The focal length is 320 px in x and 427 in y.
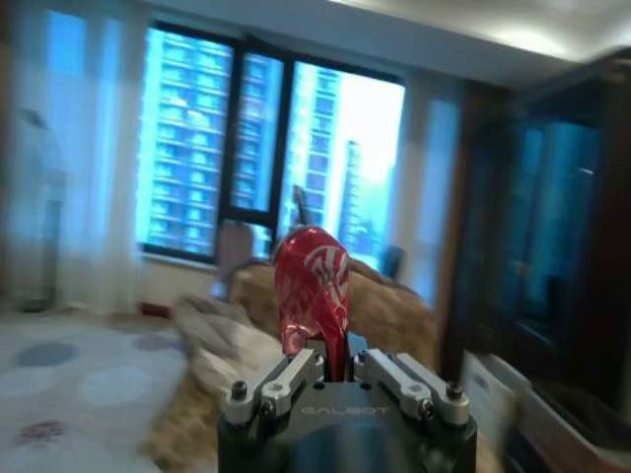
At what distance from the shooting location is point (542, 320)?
207.1 cm

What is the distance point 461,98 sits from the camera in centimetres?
338.9

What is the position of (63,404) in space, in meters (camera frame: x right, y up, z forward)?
(-1.672, -0.813, 2.066)

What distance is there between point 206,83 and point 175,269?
5.004ft

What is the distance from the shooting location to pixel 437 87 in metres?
3.39

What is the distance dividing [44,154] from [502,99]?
15.517 feet

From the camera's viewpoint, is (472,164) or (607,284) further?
(472,164)

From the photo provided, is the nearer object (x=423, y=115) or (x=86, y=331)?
(x=86, y=331)

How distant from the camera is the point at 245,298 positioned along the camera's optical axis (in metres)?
1.44

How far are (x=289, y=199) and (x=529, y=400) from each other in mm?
2528

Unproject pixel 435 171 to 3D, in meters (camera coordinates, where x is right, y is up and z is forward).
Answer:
(1.246, 0.543, 3.431)

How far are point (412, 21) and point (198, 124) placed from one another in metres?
2.25

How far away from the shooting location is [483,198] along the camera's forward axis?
2916 millimetres

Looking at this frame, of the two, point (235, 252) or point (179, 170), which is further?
point (179, 170)

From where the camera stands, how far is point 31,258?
3.23 m

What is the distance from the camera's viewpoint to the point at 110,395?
2.20 meters

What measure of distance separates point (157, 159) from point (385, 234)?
99.35 inches

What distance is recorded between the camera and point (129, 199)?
10.829 feet

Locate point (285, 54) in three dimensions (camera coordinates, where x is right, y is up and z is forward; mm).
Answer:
(-361, 1477, 3406)

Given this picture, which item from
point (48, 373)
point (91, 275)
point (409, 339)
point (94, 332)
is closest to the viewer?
point (409, 339)

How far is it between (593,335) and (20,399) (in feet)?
11.57

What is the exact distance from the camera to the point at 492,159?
2818mm

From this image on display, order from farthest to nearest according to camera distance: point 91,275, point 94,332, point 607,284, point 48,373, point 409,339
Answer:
1. point 91,275
2. point 94,332
3. point 48,373
4. point 607,284
5. point 409,339
